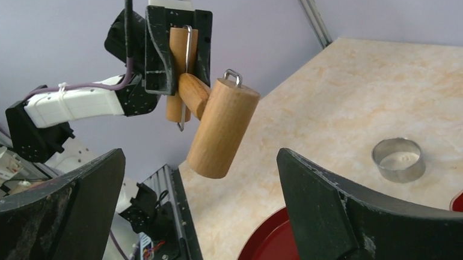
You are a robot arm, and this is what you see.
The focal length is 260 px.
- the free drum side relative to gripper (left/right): Right
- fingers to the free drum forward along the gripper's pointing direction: 0.8 in
